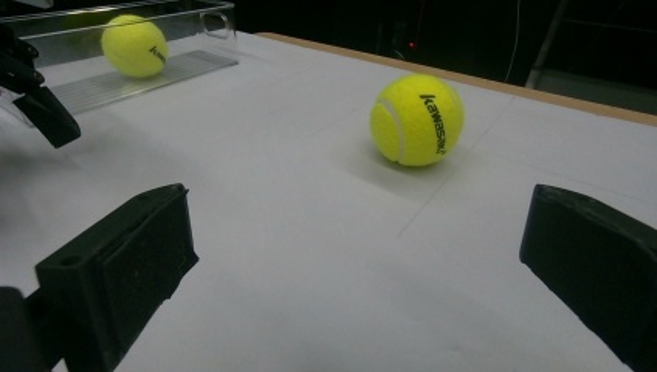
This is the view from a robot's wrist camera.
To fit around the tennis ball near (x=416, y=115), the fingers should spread 62 millimeters.
